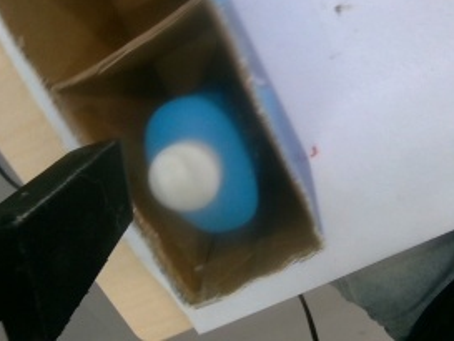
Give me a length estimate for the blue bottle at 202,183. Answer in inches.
3.1 in

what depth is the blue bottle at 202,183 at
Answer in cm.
16.3 cm

